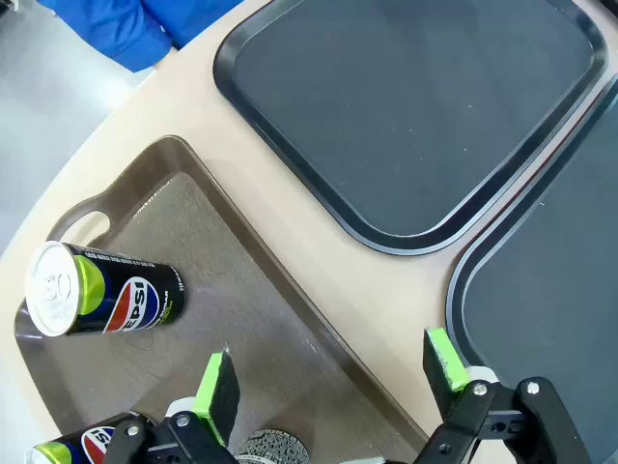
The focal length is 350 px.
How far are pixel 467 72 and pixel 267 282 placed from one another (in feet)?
0.76

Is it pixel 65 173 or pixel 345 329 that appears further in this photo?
pixel 65 173

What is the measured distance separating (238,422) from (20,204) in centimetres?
148.4

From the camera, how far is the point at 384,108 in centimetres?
25.2

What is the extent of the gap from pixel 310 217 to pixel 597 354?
10.12 inches

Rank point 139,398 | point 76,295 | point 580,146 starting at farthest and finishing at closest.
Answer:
point 139,398 > point 580,146 > point 76,295

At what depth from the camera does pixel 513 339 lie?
213 mm

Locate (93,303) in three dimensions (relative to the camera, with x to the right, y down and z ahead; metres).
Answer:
(-0.111, 0.034, 0.154)

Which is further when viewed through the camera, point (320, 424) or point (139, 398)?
point (139, 398)

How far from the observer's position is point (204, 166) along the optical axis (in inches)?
10.20

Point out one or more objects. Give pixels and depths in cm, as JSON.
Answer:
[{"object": "Pepsi can", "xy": [101, 296], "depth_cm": 16.1}, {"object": "brown tray", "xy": [193, 222], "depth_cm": 26.5}]

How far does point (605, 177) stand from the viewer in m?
0.21

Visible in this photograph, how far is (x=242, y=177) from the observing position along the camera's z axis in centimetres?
26.6

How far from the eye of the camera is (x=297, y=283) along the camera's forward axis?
0.24 meters

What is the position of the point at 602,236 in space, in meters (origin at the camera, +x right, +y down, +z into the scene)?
(0.234, 0.000, 0.209)

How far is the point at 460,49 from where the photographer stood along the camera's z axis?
9.75 inches

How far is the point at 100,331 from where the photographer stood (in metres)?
0.17

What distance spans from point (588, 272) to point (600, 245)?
0.083 ft
